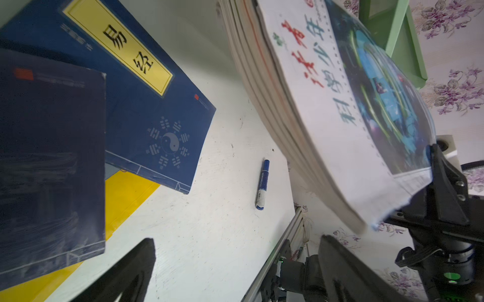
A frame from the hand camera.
The gripper tips — how far from the navy book at (x=53, y=224), in cm?

12.4 centimetres.

Say whether the blue-and-white marker pen is less than 20 centimetres from the pincer tips.

No.

